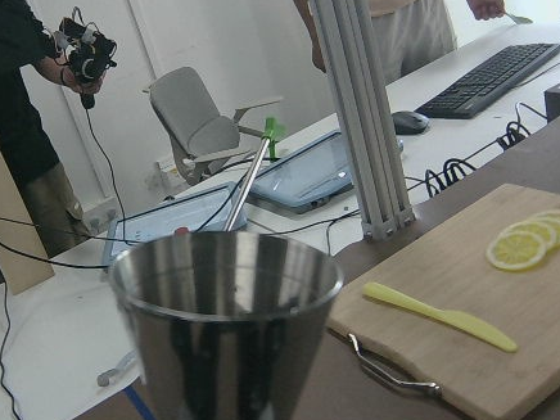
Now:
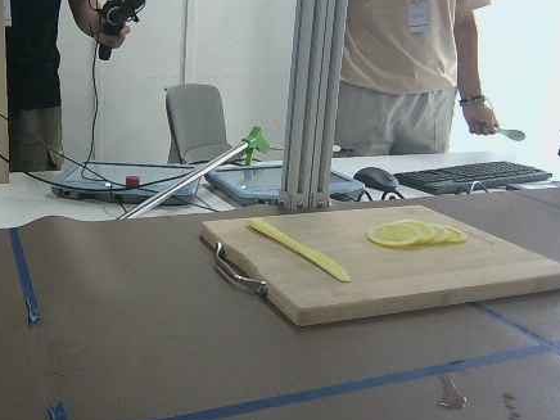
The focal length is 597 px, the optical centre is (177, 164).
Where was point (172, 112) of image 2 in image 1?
[161, 111]
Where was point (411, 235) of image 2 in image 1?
[535, 247]
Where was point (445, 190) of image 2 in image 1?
[475, 111]
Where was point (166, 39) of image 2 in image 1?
[119, 34]
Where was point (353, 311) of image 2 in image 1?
[545, 391]
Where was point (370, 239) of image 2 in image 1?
[494, 265]
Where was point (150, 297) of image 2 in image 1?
out of view
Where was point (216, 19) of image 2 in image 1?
out of view
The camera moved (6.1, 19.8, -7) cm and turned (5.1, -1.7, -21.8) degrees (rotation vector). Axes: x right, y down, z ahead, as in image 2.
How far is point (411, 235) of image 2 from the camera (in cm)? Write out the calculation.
In image 1: (535, 247)
Lens distortion: small
Corrected for the turn = (535, 247) rotated by (-5.1, 1.7, 21.8) degrees = (500, 440)
Disparity in y = 440 − 235 = 205 px
Pixels from centre = 440 − 164 = 276 px
Depth = (focal length × move down − pixels from centre × move ahead) / disparity = (597 × 19.8 − 276 × (-7)) / 205 = (11820.6 − (-1932)) / 205 = 13752.6 / 205 = 67.1 cm
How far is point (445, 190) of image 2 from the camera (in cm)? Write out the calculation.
In image 1: (475, 111)
Lens distortion: small
Corrected for the turn = (475, 111) rotated by (-5.1, 1.7, 21.8) degrees = (487, 283)
Disparity in y = 283 − 190 = 93 px
Pixels from centre = 283 − 164 = 119 px
Depth = (focal length × move down − pixels from centre × move ahead) / disparity = (597 × 19.8 − 119 × (-7)) / 93 = (11820.6 − (-833)) / 93 = 12653.6 / 93 = 136.1 cm
